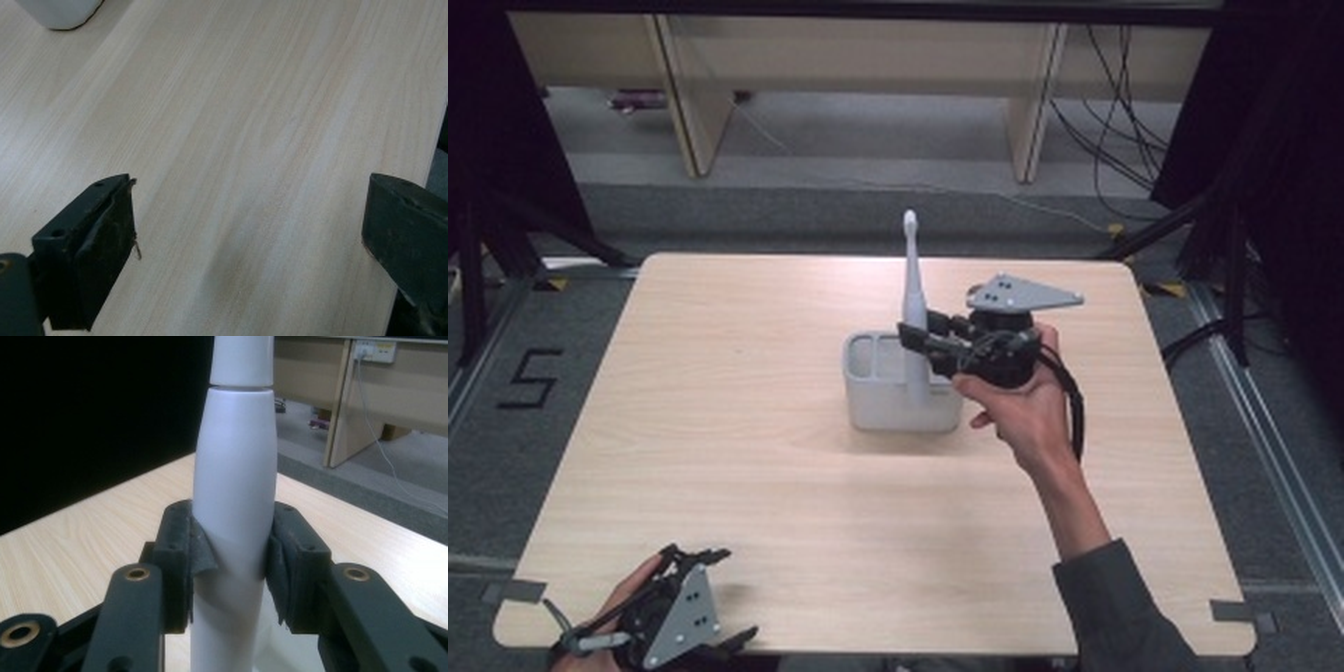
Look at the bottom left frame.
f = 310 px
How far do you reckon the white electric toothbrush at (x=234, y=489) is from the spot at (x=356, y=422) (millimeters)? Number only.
1942
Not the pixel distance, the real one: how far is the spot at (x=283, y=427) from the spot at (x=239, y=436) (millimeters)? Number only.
2388
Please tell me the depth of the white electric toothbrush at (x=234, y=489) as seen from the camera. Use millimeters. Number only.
82
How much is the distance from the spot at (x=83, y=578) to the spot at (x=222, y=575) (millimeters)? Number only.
335
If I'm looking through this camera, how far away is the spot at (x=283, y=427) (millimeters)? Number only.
2356
